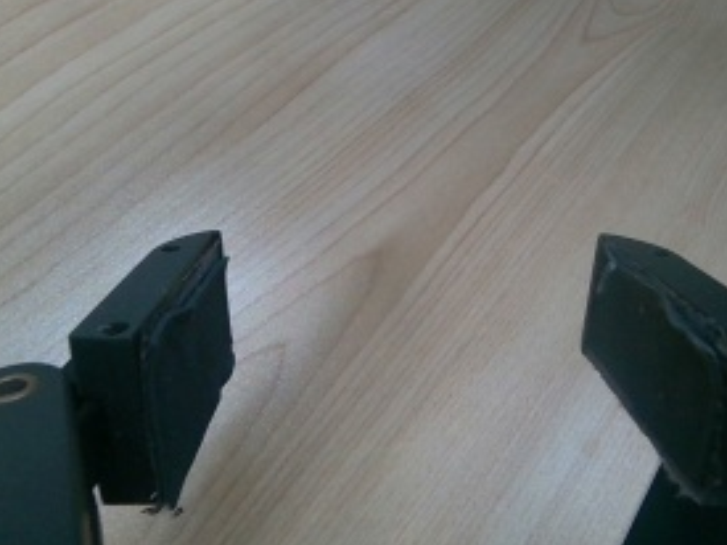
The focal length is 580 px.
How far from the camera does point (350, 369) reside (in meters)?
0.151

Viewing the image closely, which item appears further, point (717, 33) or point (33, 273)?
point (717, 33)

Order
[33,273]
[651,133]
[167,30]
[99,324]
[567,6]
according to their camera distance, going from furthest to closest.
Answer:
[567,6], [651,133], [167,30], [33,273], [99,324]

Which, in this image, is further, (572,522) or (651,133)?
(651,133)

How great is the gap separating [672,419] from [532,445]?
0.077 meters

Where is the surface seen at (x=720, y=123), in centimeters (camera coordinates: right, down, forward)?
(14.5, -6.1, 23.0)

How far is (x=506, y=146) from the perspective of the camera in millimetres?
197

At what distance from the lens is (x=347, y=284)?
0.161m

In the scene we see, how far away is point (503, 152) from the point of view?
0.196 meters

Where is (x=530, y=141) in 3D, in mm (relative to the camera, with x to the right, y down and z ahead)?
(59, -46, 201)

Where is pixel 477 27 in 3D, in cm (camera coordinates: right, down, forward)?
(4.4, -9.4, 22.0)

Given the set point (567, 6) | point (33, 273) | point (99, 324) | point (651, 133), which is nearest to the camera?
point (99, 324)

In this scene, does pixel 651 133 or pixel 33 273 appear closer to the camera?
pixel 33 273

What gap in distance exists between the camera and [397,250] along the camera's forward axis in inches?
6.68

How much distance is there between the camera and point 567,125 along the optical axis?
0.209 metres

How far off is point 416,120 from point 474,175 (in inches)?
1.07

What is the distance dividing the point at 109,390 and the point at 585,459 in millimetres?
128

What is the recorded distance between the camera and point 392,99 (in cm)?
19.5

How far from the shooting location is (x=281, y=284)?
15.7cm

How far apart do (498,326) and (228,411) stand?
0.079 meters

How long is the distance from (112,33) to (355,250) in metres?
0.103

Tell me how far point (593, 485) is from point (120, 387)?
0.128 m

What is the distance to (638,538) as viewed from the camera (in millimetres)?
150
